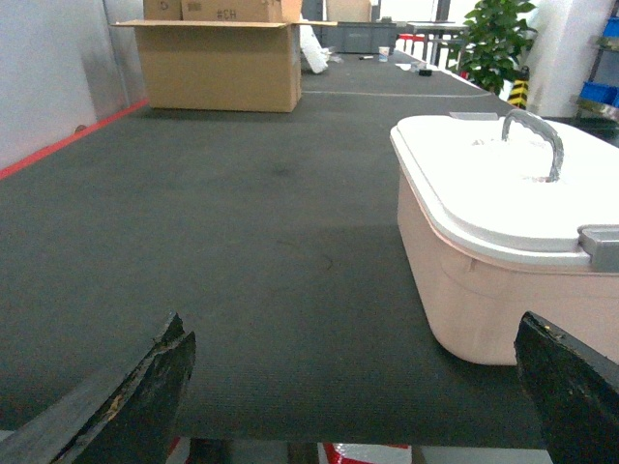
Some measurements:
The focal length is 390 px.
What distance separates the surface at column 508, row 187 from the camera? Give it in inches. Roughly 12.7in.
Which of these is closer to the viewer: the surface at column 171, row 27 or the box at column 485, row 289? The box at column 485, row 289.
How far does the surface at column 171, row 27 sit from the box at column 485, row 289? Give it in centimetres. Roughly 115.0cm.
